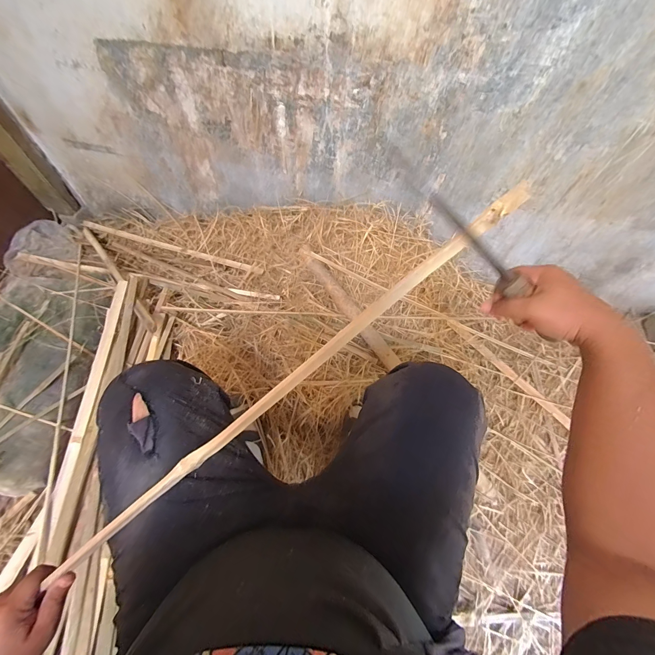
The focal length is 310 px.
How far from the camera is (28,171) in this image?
953 mm

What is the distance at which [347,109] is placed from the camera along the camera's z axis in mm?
692

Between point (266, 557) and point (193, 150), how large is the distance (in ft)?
3.164

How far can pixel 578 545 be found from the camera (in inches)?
10.76

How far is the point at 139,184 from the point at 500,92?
1048 mm

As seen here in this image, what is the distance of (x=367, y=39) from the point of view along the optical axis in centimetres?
58.1

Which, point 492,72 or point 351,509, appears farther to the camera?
point 492,72

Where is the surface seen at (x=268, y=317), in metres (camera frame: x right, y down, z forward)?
(-0.170, -0.028, 0.874)

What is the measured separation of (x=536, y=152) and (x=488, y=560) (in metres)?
0.919

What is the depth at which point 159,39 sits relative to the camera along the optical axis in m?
0.645

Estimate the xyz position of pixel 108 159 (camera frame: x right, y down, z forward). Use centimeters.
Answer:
(-67.5, -51.8, 94.0)

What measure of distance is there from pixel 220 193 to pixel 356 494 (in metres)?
0.937

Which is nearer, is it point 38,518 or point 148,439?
point 148,439

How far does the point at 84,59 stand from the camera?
2.297 ft

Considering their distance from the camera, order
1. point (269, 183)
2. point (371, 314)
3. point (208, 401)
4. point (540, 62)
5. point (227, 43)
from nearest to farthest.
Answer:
point (371, 314), point (208, 401), point (540, 62), point (227, 43), point (269, 183)

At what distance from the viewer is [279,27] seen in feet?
1.944

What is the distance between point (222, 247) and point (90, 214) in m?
0.562

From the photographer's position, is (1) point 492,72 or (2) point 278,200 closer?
(1) point 492,72

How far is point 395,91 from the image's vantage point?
643mm

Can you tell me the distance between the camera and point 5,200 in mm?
945

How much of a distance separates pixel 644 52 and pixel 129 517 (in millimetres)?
1051

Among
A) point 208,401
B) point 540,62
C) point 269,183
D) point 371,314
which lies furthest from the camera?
point 269,183

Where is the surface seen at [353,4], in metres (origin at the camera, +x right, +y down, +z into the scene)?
(0.045, -0.575, 0.543)
